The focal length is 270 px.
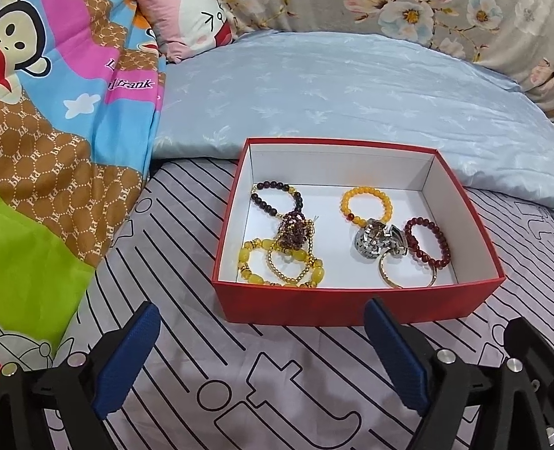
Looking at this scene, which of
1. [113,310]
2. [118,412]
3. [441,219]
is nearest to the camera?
[118,412]

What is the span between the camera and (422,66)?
0.678 metres

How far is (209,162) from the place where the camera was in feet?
1.190

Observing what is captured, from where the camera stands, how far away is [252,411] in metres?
0.164

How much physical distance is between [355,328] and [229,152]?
0.848ft

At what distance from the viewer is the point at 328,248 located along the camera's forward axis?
0.265 m

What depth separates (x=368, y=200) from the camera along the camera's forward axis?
31.0 cm

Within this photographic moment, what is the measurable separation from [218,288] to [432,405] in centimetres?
14.5

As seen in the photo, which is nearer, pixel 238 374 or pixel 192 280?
pixel 238 374

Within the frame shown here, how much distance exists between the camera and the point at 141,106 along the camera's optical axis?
0.373 m

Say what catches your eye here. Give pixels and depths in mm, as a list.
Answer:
- bed (215, 380): 179 mm

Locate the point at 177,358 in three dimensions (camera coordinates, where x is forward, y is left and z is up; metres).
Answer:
(0.189, 0.078, -0.107)

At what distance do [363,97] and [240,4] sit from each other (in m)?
0.734

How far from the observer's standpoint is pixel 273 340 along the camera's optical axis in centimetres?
20.4

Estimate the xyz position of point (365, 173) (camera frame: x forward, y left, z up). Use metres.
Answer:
(0.312, -0.107, 0.061)

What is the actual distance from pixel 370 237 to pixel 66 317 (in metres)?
0.319

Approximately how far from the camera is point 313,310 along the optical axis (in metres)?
0.186

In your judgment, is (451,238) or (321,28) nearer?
(451,238)
